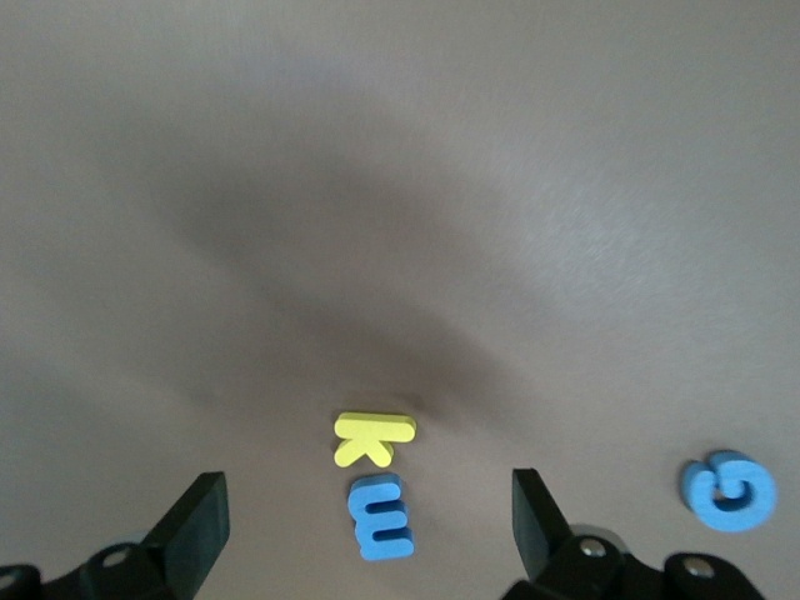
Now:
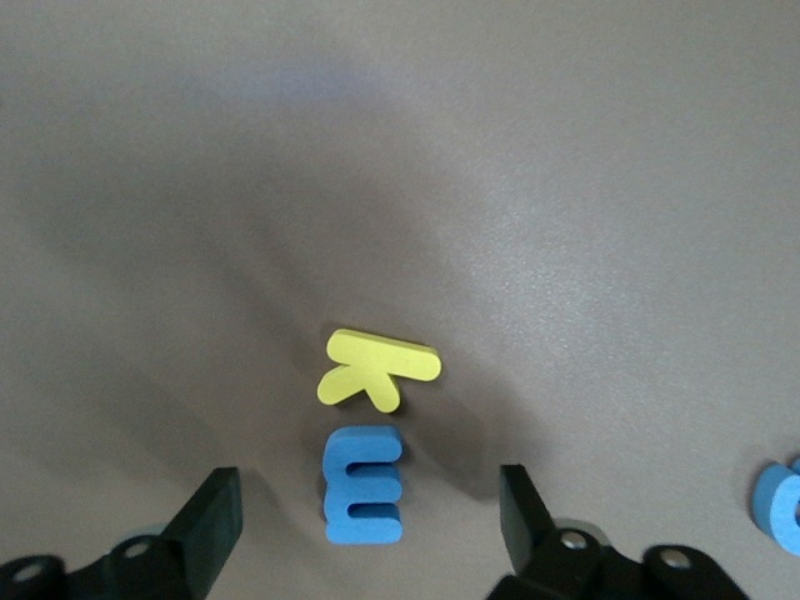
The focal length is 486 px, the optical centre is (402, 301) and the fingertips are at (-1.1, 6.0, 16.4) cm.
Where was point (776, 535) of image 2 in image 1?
[700, 517]
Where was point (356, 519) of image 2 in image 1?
[380, 542]
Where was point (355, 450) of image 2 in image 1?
[369, 495]
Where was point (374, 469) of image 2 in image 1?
[386, 506]
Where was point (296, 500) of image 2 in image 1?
[336, 534]
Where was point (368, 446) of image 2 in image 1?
[377, 491]
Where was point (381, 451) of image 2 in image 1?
[387, 493]
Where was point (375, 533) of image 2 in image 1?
[395, 550]
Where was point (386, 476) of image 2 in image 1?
[395, 510]
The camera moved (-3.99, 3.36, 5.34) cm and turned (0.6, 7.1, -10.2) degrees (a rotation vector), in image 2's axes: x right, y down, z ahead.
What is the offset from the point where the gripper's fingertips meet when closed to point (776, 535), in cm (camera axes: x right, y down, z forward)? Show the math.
Match in image 1: (700, 517)
Lens distortion: small
Corrected for the turn = (700, 517) rotated by (-0.6, -7.1, 10.2) degrees = (584, 552)
Disparity in x = 584 - 776 = -192 px
Pixels from centre = 584 - 402 = 182 px
Depth = (focal length × move right - pixels from centre × move ahead) / disparity = (486 × (-3.99) - 182 × 5.34) / (-192) = (-1939.14 - 971.88) / (-192) = -2911.02 / (-192) = 15.2 cm
Right of the camera = (x - centre x) × depth / focal length = (776 - 402) × 15.2 / 486 = 11.7 cm
Down from the camera = (y - centre y) × depth / focal length = (535 - 301) × 15.2 / 486 = 7.3 cm
Offset = (right, down, depth) - fingertips = (11.7, 7.3, 15.2) - (-1.1, 6.0, 16.4) = (12.8, 1.3, -1.2) cm
Between the fingers? no
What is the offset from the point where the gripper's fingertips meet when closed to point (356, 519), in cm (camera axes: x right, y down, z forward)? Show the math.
Match in image 1: (380, 542)
Lens distortion: small
Corrected for the turn = (380, 542) rotated by (-0.6, -7.1, 10.2) degrees = (275, 540)
Disparity in x = 275 - 356 = -81 px
Pixels from centre = 275 - 402 = -127 px
Depth = (focal length × move right - pixels from centre × move ahead) / disparity = (486 × (-3.99) - (-127) × 5.34) / (-81) = (-1939.14 - (-678.18)) / (-81) = -1260.96 / (-81) = 15.6 cm
Right of the camera = (x - centre x) × depth / focal length = (356 - 402) × 15.6 / 486 = -1.5 cm
Down from the camera = (y - centre y) × depth / focal length = (519 - 301) × 15.6 / 486 = 7.0 cm
Offset = (right, down, depth) - fingertips = (-1.5, 7.0, 15.6) - (-1.1, 6.0, 16.4) = (-0.4, 1.0, -0.8) cm
Between the fingers? yes
